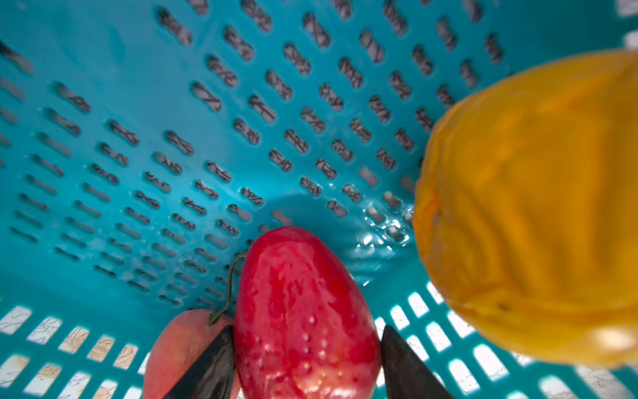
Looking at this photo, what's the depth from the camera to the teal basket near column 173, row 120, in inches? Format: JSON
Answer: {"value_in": 2.9}
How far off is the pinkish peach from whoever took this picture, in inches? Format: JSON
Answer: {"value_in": 3.9}
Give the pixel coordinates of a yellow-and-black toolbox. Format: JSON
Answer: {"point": null}
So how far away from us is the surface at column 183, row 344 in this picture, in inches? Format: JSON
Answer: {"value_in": 3.9}
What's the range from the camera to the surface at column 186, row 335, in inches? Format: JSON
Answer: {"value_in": 4.0}
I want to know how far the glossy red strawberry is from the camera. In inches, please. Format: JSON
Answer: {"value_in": 3.1}
